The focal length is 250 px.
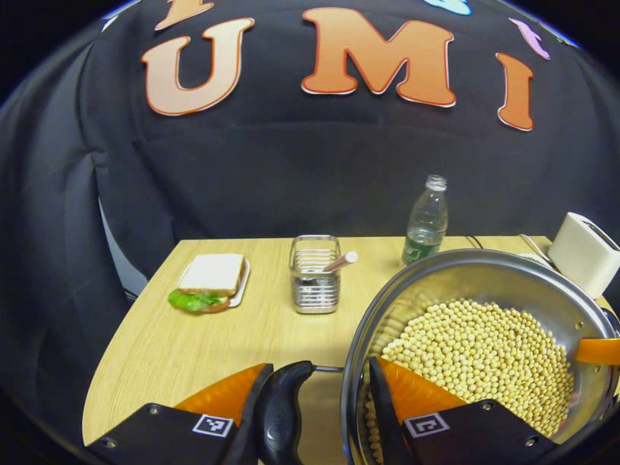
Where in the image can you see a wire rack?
(315, 275)

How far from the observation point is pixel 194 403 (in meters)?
0.070

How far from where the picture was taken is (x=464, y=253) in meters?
0.193

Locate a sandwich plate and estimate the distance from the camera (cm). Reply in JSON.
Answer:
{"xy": [206, 283], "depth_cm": 36.8}

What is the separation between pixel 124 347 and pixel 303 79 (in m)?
0.687

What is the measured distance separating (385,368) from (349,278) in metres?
0.335

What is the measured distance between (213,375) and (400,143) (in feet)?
2.016

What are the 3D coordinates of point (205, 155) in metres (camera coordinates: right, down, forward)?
(-0.266, -0.228, 0.552)

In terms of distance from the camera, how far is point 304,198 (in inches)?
24.03

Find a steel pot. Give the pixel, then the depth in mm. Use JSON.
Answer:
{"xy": [491, 275], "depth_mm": 198}

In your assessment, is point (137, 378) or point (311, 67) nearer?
point (137, 378)

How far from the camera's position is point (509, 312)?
18.5 centimetres

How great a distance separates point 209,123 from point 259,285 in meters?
0.445

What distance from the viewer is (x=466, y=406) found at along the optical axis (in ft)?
0.176

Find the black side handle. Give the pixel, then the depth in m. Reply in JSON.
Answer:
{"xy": [280, 427], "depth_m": 0.069}

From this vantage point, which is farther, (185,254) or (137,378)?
(185,254)

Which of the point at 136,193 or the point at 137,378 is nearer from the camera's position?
the point at 137,378

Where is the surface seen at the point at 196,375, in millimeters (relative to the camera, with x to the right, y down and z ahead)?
(-160, 220, 254)

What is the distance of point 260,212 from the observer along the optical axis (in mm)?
641

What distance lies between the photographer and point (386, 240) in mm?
572

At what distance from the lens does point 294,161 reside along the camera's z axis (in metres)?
0.558
